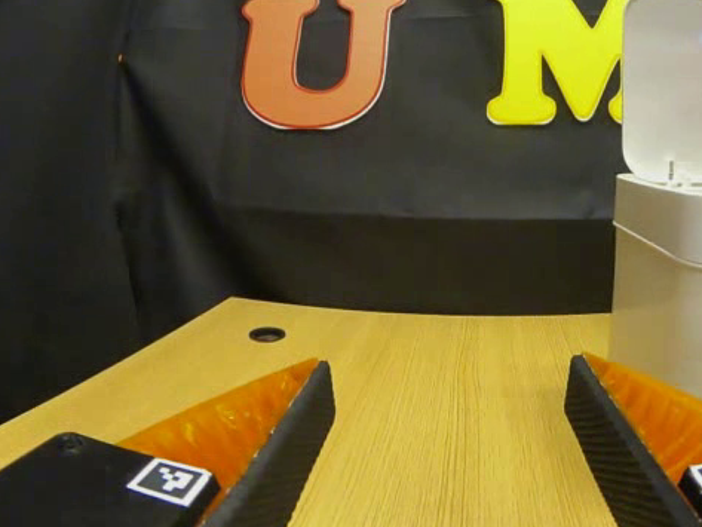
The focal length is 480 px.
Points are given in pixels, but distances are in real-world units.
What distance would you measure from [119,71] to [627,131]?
0.800m

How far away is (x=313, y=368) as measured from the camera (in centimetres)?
15.4

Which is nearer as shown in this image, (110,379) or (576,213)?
(110,379)

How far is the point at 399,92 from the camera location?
67.0 cm

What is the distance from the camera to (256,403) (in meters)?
0.131

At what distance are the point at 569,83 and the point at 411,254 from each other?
0.379 m

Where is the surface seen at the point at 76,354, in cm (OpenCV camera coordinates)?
(-51.3, 21.4, 76.0)

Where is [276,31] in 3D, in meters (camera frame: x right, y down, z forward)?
(-0.141, -0.421, 0.693)

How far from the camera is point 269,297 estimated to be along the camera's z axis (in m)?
0.827

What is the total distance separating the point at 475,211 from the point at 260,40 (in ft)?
1.568

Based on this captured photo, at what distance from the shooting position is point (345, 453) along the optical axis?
40.2 cm

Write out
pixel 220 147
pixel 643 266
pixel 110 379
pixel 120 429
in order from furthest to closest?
pixel 220 147
pixel 110 379
pixel 120 429
pixel 643 266

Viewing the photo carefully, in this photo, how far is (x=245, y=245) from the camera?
802 millimetres

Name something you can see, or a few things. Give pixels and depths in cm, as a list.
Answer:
- wooden table (432, 487): 34.9 cm

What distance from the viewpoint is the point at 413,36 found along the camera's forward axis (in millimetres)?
643

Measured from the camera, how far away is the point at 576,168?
0.619 metres

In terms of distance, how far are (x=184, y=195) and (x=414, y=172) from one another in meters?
0.407

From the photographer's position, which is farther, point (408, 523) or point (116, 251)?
point (116, 251)
